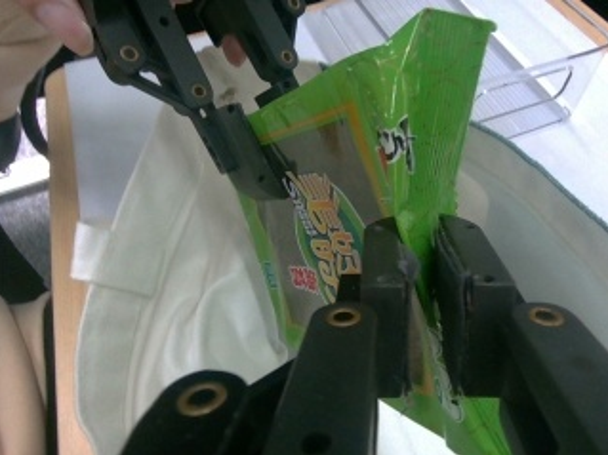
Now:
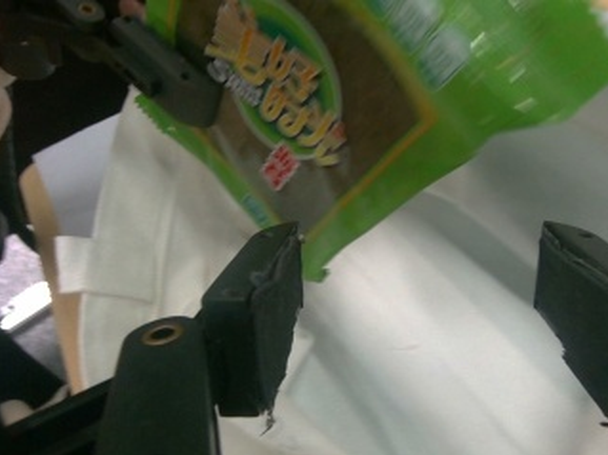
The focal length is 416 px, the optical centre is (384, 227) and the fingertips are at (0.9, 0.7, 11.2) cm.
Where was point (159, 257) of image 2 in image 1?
[167, 255]
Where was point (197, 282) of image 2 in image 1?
[194, 281]
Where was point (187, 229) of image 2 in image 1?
[199, 227]
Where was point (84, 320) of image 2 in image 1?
[87, 311]
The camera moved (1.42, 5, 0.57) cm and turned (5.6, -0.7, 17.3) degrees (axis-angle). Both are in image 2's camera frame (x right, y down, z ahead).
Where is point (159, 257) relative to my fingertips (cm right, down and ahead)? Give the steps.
Same point in image 1: (167, 255)
Lens distortion: small
With the camera's turn undone = (167, 255) rotated by (-5.6, 0.7, -17.3) degrees = (194, 359)
Shift in y = 359 - 257 = 102 px
Pixels from centre = 359 - 227 = 132 px
Depth = (focal length · move down - pixels from centre · move ahead) / shift = (416 · 5 - 132 · 0.57) / 102 = (2080 - 75.24) / 102 = 2004.76 / 102 = 19.7 cm
Right of the camera = (x - centre x) · depth / focal length = (159 - 384) · 19.7 / 416 = -10.7 cm
Down from the camera = (y - centre y) · depth / focal length = (257 - 227) · 19.7 / 416 = 1.4 cm
From the fingertips = (right, down, depth) - fingertips = (-10.7, 1.4, 19.7) - (0.9, 0.7, 11.2) = (-11.6, 0.7, 8.5) cm
Would closing now pinch that exact spot? no
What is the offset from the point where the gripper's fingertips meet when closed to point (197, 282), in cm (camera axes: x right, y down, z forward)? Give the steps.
Same point in image 1: (194, 281)
Lens distortion: small
With the camera's turn undone = (194, 281) rotated by (-5.6, 0.7, -17.3) degrees = (227, 377)
Shift in y = 377 - 282 = 95 px
Pixels from centre = 377 - 227 = 150 px
Depth = (focal length · move down - pixels from centre · move ahead) / shift = (416 · 5 - 150 · 0.57) / 95 = (2080 - 85.5) / 95 = 1994.5 / 95 = 21.0 cm
Right of the camera = (x - centre x) · depth / focal length = (197 - 384) · 21.0 / 416 = -9.4 cm
Down from the camera = (y - centre y) · depth / focal length = (282 - 227) · 21.0 / 416 = 2.8 cm
From the fingertips = (right, down, depth) - fingertips = (-9.4, 2.8, 21.0) - (0.9, 0.7, 11.2) = (-10.3, 2.1, 9.8) cm
Would closing now pinch that exact spot? no
